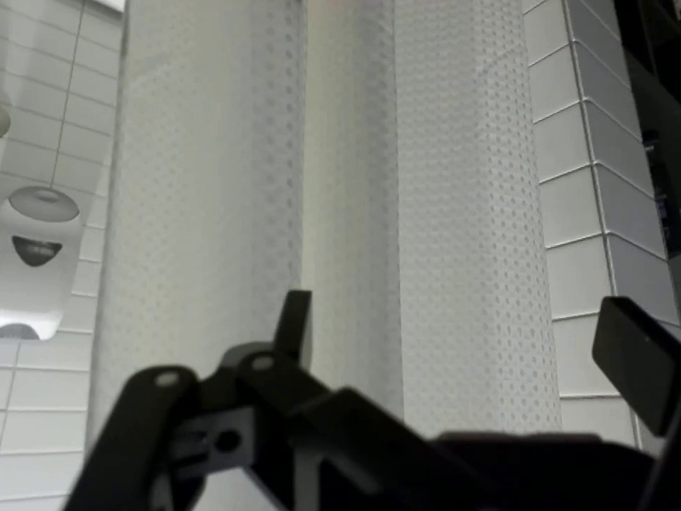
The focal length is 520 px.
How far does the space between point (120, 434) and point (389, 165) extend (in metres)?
0.205

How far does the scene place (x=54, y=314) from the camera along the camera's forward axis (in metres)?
0.935

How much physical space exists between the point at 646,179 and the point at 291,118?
0.524 meters

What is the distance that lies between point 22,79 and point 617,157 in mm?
1073

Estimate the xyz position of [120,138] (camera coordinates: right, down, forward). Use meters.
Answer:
(-0.096, -0.051, 0.233)

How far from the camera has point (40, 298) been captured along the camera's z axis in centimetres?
91.5

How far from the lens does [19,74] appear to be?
104.5 cm

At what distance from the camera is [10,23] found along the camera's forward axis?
106.0 cm

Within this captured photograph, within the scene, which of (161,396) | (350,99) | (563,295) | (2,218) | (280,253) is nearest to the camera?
(161,396)

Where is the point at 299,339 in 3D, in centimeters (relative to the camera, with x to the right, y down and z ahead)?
(-1.0, 2.0, 12.6)

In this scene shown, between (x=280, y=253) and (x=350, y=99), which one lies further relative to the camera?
(x=350, y=99)

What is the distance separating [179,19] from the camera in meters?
0.242

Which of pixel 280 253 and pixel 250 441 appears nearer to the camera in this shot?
pixel 250 441

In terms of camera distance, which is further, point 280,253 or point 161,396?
point 280,253

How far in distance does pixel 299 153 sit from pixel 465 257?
0.549ft

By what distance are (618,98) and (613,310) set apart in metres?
0.556

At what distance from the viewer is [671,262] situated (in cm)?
132.6

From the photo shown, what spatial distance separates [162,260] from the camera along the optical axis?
20.8 cm

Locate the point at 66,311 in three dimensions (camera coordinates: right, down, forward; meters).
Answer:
(-0.510, 0.105, 0.993)

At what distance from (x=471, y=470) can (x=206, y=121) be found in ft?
0.627

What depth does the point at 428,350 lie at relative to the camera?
1.148 feet

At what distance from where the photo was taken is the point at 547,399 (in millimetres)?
347

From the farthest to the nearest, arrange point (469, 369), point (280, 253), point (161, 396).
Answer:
point (469, 369) → point (280, 253) → point (161, 396)
